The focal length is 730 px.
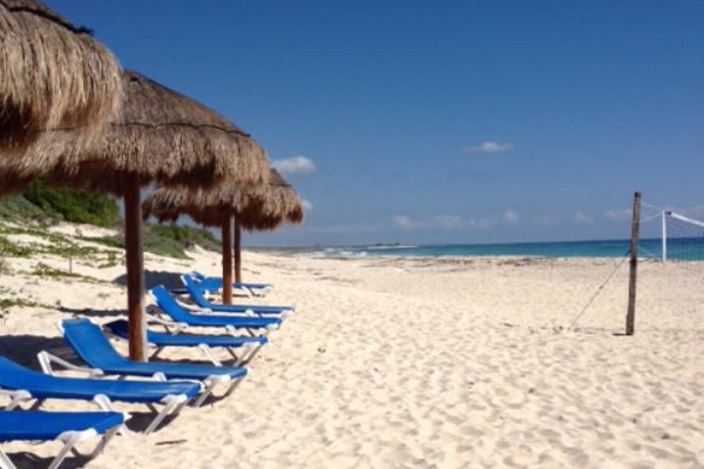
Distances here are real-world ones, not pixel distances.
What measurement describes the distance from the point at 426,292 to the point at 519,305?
4169 millimetres

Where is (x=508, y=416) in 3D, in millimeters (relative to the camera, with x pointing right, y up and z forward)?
(1025, -1191, 4746)

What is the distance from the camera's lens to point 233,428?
4.67 m

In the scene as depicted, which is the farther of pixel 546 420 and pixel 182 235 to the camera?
pixel 182 235

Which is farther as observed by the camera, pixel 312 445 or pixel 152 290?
pixel 152 290

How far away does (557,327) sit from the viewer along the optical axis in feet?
30.7

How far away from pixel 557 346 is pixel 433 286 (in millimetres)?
11338

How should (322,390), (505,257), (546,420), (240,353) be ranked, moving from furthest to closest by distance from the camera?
(505,257), (240,353), (322,390), (546,420)

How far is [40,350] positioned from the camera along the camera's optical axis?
6.44 metres

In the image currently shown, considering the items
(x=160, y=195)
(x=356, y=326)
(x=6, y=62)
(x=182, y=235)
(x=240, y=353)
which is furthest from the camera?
(x=182, y=235)

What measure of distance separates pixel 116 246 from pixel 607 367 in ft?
50.5

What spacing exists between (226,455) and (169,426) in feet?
2.46

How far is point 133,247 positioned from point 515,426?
10.7 feet

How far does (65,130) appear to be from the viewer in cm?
459

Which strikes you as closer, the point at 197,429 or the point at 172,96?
the point at 197,429

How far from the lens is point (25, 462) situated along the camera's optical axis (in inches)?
157

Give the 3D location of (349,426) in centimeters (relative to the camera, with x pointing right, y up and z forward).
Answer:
(-2, -123, 465)

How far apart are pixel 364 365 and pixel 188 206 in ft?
18.3

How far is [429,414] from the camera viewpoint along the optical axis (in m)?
4.84

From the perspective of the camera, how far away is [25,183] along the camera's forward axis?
5.69m

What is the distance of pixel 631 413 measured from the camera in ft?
15.7

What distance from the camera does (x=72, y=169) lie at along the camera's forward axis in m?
5.72

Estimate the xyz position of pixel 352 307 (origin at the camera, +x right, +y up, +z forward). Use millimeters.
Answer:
(7, -1033, 10305)
